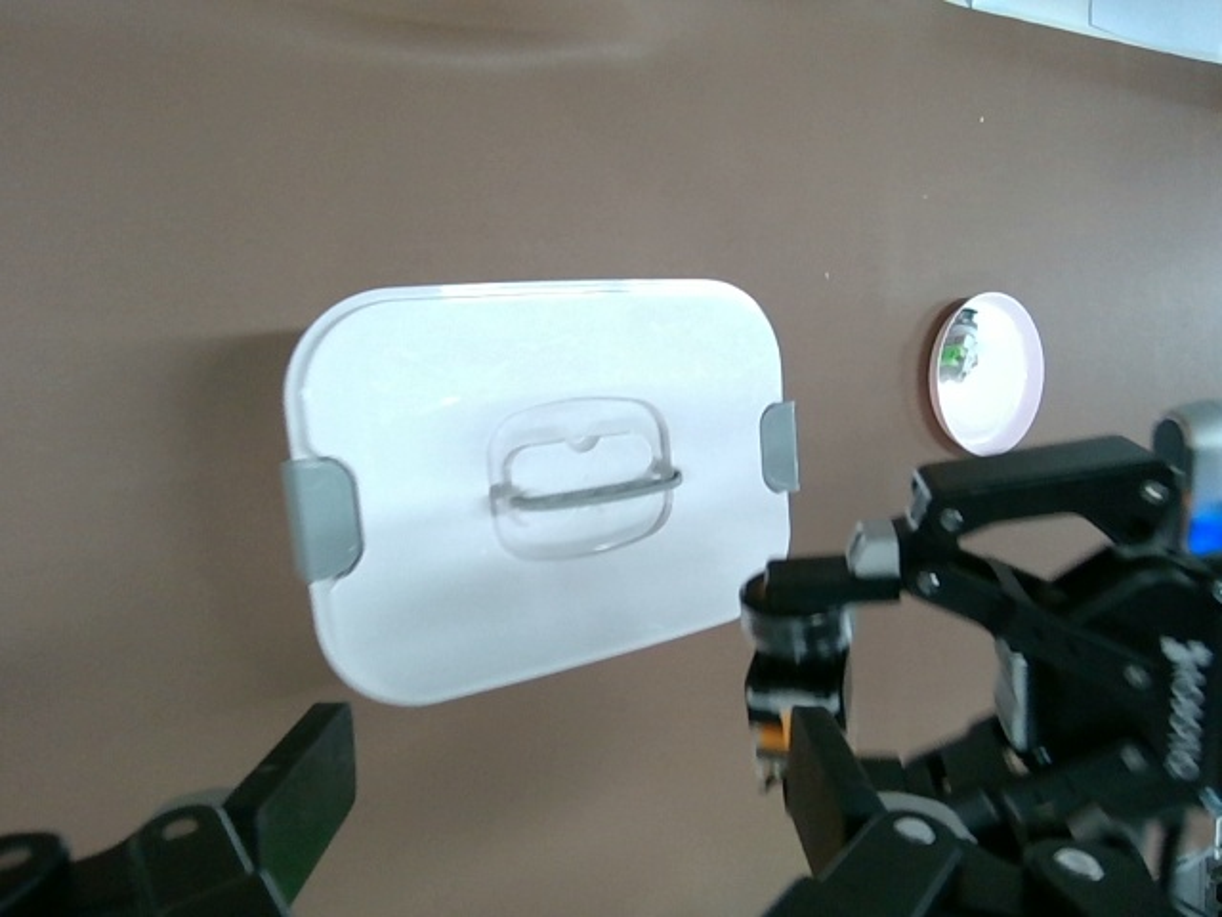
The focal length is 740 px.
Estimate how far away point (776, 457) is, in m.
0.528
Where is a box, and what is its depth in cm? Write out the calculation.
Pixel: (440, 574)
Endpoints: (530, 283), (550, 672)
Size in the image = sqrt((550 - 530)^2 + (672 - 283)^2) = 390 px
Physical size: about 23.8 cm
Distance = focal length * physical size / size in the image = 740 * 23.8 / 390 = 45.2 cm
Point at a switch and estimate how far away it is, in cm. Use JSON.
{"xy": [789, 671], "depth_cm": 21.9}
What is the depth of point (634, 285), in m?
0.467
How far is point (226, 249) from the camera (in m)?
0.494
